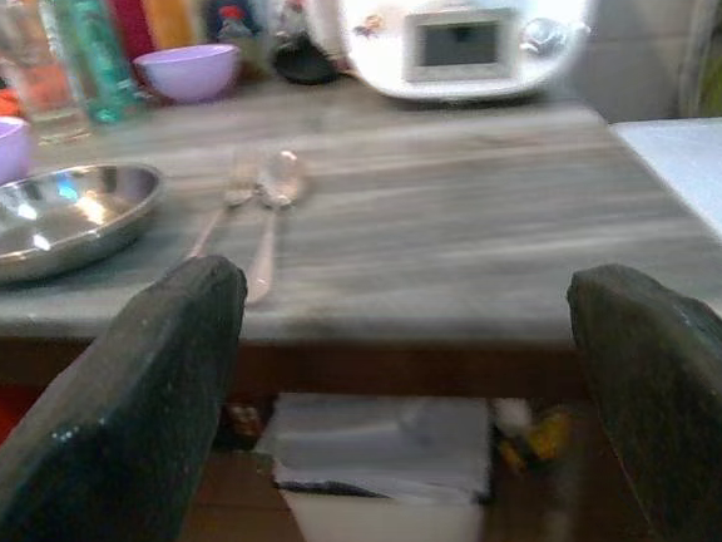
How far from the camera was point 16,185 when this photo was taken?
1.317 feet

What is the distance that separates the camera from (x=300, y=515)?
0.85m

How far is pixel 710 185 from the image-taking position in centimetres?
36.8

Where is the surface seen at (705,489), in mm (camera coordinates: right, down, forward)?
(44, 28, 64)

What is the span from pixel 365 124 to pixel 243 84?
373mm

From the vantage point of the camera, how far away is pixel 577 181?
38.4cm

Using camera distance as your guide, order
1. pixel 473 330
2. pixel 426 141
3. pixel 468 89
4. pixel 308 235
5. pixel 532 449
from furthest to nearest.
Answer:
pixel 532 449 → pixel 468 89 → pixel 426 141 → pixel 308 235 → pixel 473 330

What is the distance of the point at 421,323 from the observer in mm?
262

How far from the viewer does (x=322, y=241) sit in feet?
1.11

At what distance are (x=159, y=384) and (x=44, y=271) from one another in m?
0.31

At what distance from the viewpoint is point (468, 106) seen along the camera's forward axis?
0.60 m

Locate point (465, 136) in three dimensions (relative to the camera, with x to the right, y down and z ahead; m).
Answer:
(0.104, -0.133, 0.504)

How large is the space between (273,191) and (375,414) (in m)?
0.52

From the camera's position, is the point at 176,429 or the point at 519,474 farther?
the point at 519,474

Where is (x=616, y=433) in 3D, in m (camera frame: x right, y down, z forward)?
(0.043, 0.027, 0.085)

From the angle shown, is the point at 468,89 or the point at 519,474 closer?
the point at 468,89

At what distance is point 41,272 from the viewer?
12.73 inches

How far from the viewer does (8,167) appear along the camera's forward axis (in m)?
0.41

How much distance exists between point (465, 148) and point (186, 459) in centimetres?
43.7

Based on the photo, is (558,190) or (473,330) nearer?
(473,330)

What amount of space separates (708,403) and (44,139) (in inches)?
29.25

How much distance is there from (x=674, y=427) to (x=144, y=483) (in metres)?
0.07

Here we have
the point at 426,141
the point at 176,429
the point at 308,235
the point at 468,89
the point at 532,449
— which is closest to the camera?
the point at 176,429
